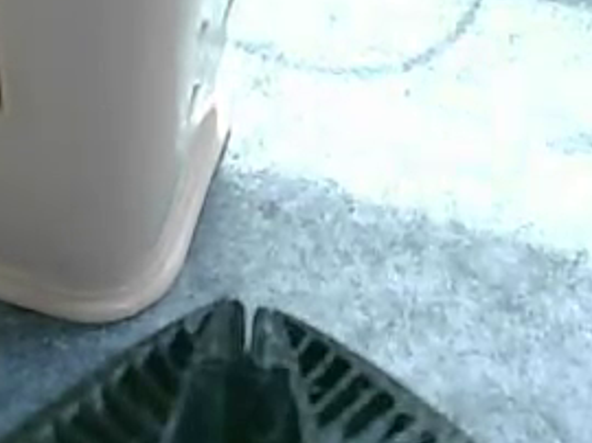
- Report the depth value at the spot at pixel (123, 132). Report lengths in centimeters.
- The depth is 15.1 centimetres.
- Estimate the distance from the camera to the spot at pixel (97, 36). Report lengths in centimeters.
- I'd say 13.1 centimetres.
- Compute the depth of the spot at pixel (465, 205) in camera coordinates. Report lengths in centimeters.
- It's about 22.5 centimetres away.
- Would the spot at pixel (235, 402) be farther from the viewpoint than the spot at pixel (345, 279)?
- no
